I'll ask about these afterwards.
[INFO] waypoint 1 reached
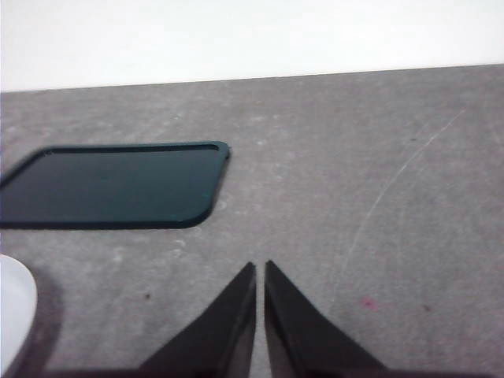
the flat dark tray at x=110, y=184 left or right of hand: left
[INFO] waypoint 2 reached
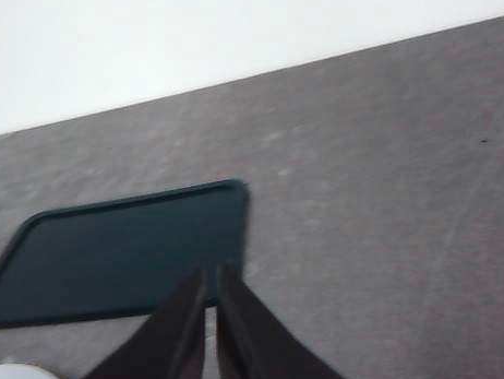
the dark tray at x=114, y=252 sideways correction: left 9.2 cm
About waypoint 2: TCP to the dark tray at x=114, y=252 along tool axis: 31.1 cm
